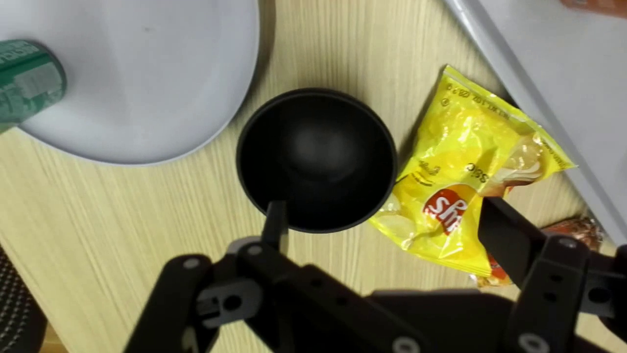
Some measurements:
<question>Which lies at a shorter distance from the camera: the spot at (x=330, y=255) or the spot at (x=458, y=91)?</question>
<answer>The spot at (x=458, y=91)</answer>
<question>Which lies at a shorter distance from the camera: the spot at (x=115, y=327) or the spot at (x=213, y=85)?</question>
<answer>The spot at (x=213, y=85)</answer>
<question>The spot at (x=462, y=74) and the spot at (x=340, y=131): distance? No need to be exact.</question>
<answer>11 centimetres</answer>
<question>What depth would a depth sensor at the camera report for the spot at (x=470, y=225)? No need to be exact.</question>
<answer>31 centimetres</answer>
<question>the camera and the spot at (x=340, y=131) less than 20 centimetres apart? Yes or no?</question>
<answer>No</answer>
